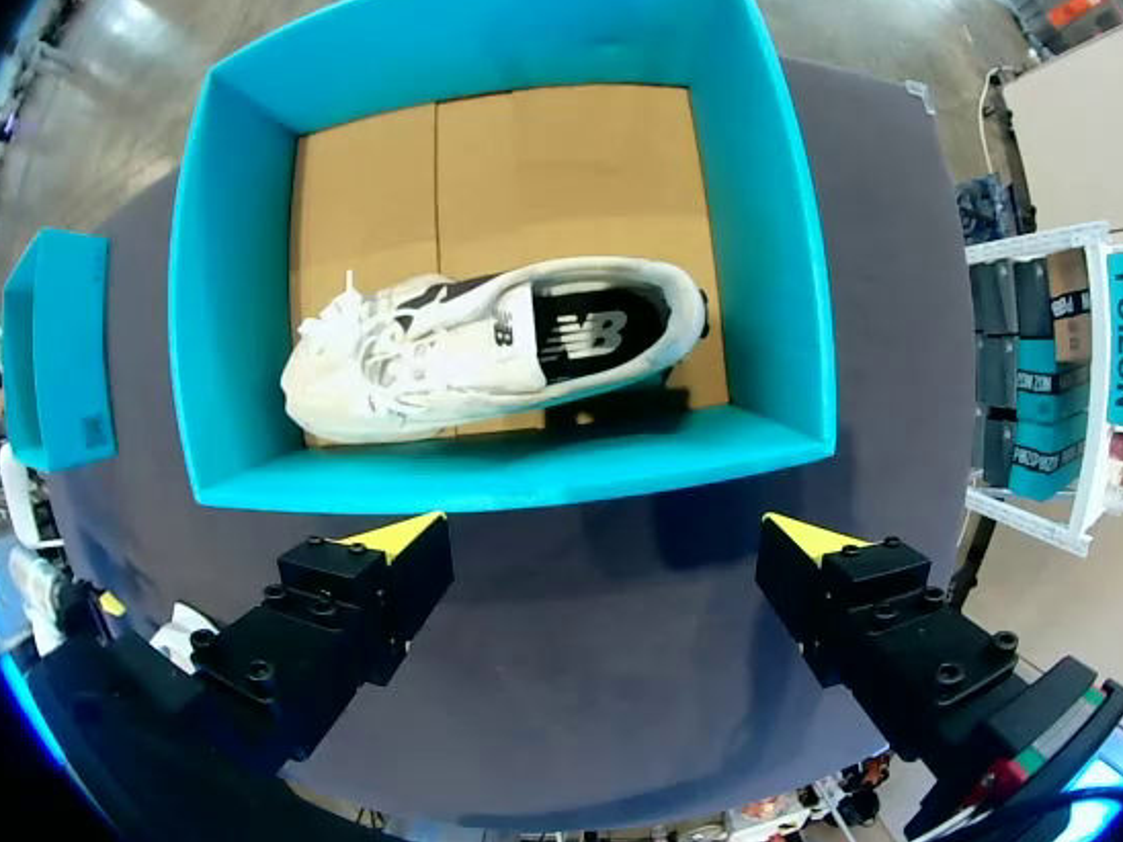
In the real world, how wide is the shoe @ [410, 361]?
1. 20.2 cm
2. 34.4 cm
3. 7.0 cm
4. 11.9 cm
3
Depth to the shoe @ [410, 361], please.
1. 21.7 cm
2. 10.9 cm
1
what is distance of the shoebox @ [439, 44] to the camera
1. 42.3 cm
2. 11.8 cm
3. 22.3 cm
3
